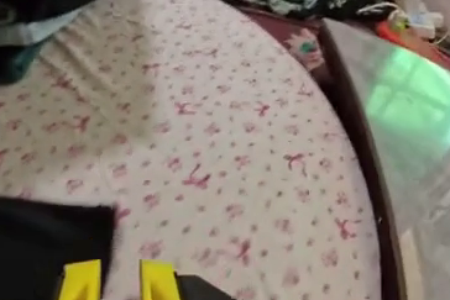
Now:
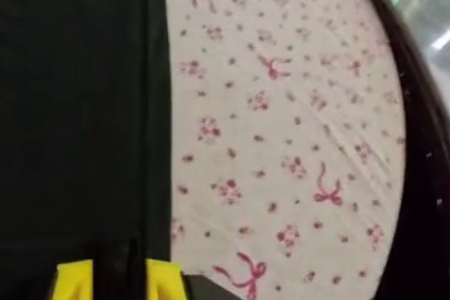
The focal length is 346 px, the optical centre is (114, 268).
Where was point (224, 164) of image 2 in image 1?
out of view
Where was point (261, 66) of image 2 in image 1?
out of view
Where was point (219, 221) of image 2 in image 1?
out of view
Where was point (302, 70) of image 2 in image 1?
out of view
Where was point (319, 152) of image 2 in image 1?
out of view
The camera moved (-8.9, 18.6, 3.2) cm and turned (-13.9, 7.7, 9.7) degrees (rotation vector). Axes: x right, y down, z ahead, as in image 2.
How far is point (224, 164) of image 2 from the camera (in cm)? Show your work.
Match in image 1: out of view, so can't triangulate
Depth by eye ≈ 19.8 cm
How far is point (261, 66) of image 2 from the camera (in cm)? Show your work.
Match in image 1: out of view, so can't triangulate
Depth by eye ≈ 21.6 cm
